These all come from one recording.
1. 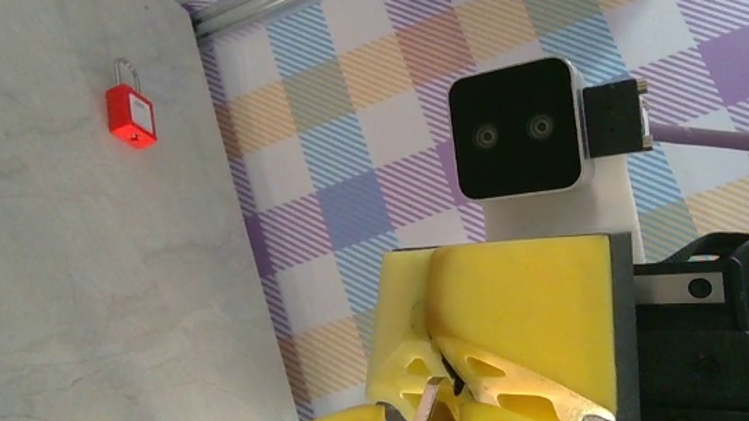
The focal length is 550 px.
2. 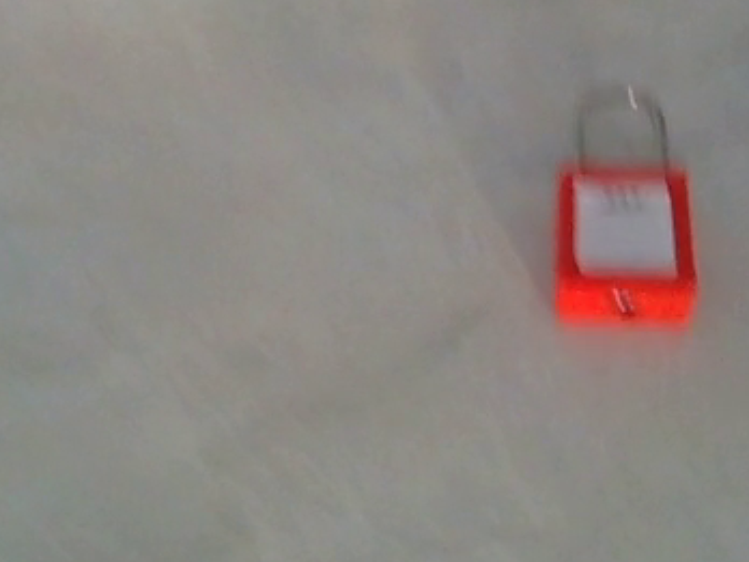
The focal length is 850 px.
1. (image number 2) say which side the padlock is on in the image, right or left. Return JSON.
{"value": "right"}
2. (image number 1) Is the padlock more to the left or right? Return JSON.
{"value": "left"}
